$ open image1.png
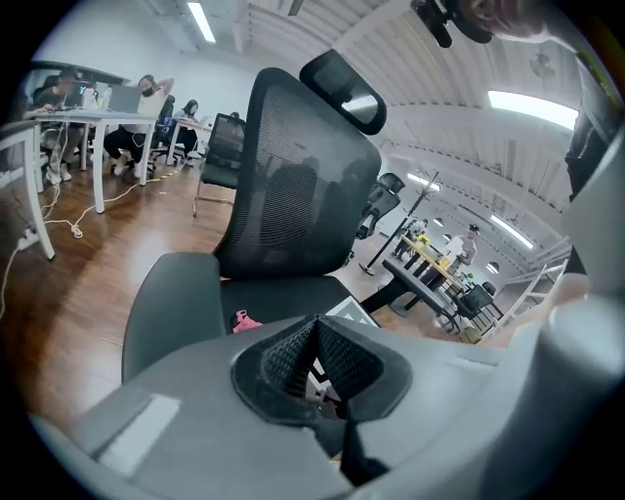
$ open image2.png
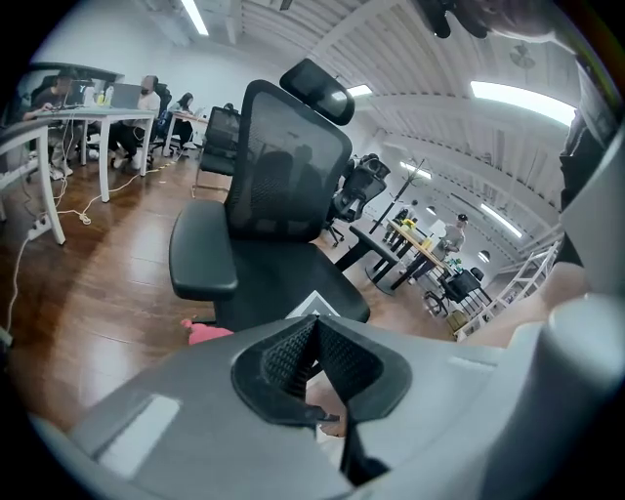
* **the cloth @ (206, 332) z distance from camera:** 7.1 in.
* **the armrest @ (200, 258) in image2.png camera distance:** 5.8 in.
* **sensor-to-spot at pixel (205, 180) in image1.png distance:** 35.8 in.
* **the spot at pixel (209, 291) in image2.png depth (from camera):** 5.1 in.
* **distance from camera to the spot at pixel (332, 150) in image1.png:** 14.2 in.
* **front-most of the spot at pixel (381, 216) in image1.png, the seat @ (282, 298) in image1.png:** The seat @ (282, 298) in image1.png.
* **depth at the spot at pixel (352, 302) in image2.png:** 19.0 in.
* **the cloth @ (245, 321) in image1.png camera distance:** 9.9 in.
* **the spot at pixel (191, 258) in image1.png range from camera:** 5.3 in.
